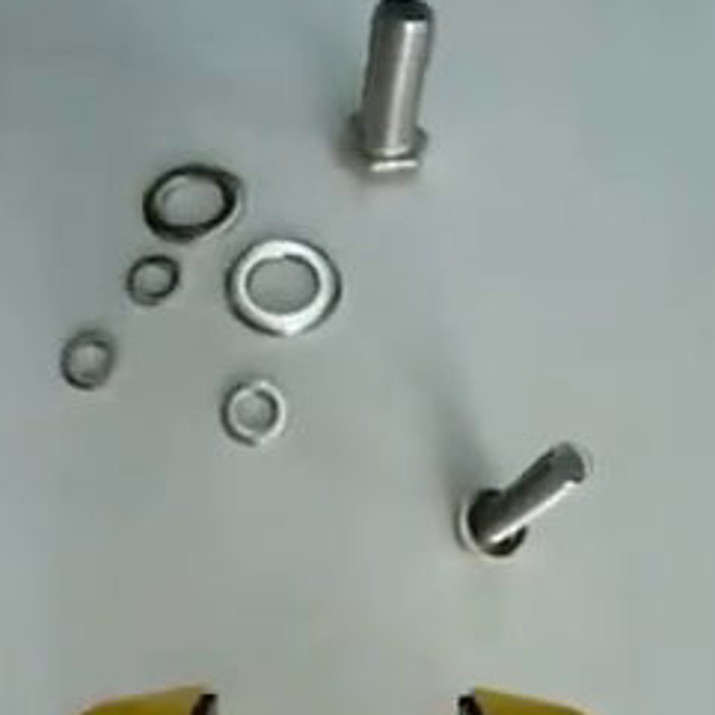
Say the depth of the small washer seen at <280, 321>. approximately 0.190 meters
Ignore everything else; how wide is the small washer seen at <280, 321>? approximately 0.035 meters
